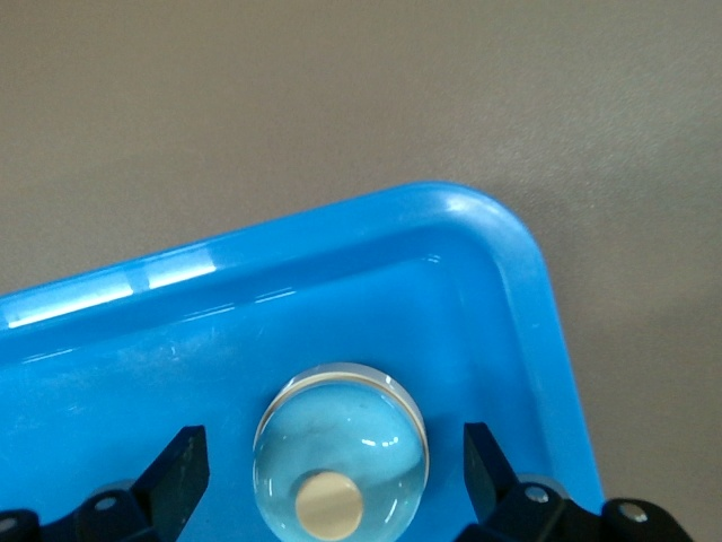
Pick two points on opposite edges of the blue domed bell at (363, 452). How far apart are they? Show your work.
Physical size ≈ 5.8 cm
Edge pixels: (254, 452), (429, 452)
Size in pixels = 429 - 254 = 175 px
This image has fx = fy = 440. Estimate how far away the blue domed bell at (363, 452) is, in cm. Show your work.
Depth = focal length * physical size / size in pixels = 440 * 5.8 / 175 = 14.6 cm
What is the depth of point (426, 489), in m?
0.166
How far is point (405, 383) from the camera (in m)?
0.165
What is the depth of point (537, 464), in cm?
14.3
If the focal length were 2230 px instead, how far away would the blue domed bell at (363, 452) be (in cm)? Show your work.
Depth = focal length * physical size / size in pixels = 2230 * 5.8 / 175 = 73.9 cm
